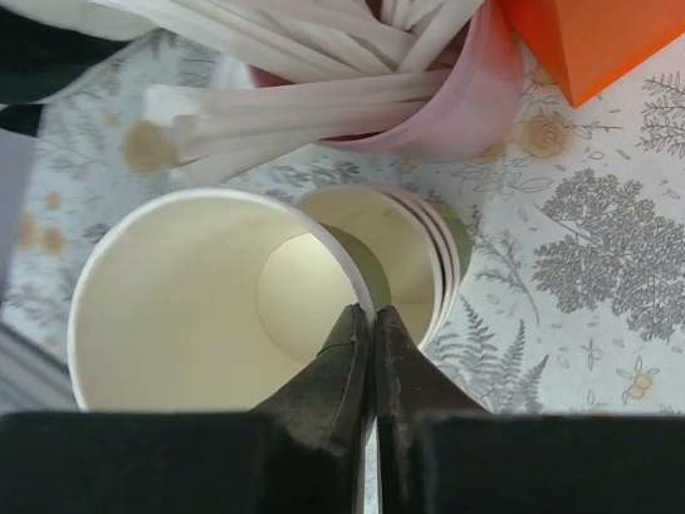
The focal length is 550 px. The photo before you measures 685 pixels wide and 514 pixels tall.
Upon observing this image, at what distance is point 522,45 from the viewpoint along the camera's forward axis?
1.092 feet

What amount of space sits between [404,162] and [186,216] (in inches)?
9.51

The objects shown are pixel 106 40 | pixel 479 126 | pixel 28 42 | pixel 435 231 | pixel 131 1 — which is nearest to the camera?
pixel 131 1

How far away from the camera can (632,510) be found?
2.9 centimetres

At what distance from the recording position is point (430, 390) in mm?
87

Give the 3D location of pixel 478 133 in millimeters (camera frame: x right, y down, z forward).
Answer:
(76, -68, 297)

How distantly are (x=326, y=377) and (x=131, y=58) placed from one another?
443 millimetres

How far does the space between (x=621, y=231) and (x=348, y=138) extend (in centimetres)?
19.2

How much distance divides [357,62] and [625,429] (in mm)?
251

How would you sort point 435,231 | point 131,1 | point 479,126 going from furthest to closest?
point 479,126 > point 435,231 > point 131,1

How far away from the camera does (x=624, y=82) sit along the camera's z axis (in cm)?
31.2

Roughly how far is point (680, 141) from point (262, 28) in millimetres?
245

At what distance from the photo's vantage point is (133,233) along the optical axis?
14.9 cm

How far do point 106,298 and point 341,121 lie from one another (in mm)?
116

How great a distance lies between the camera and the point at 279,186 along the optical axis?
0.415 meters

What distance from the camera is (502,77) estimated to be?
0.272 meters

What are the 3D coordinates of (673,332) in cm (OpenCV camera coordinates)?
(20.1, 4.6, 31.7)

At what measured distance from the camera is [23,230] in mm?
535

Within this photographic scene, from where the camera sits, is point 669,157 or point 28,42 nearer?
point 669,157

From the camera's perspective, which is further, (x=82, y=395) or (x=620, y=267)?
(x=620, y=267)

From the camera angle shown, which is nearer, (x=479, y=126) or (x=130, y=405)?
(x=130, y=405)

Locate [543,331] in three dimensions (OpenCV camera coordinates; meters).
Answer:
(0.132, 0.049, 0.349)

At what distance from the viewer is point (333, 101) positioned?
221mm
